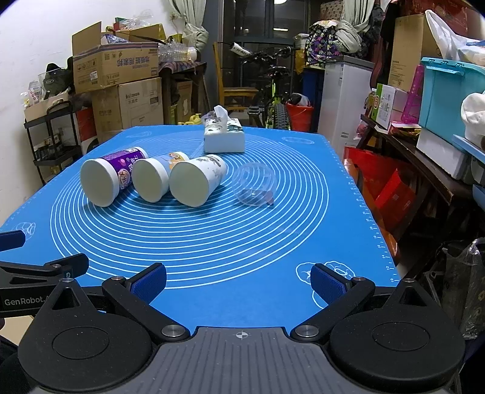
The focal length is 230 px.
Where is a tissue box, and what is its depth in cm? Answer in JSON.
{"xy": [218, 141], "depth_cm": 47.4}
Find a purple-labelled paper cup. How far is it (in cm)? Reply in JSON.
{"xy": [105, 175], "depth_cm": 28.6}
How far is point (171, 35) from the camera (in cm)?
153.2
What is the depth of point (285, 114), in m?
0.85
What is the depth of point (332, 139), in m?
1.48
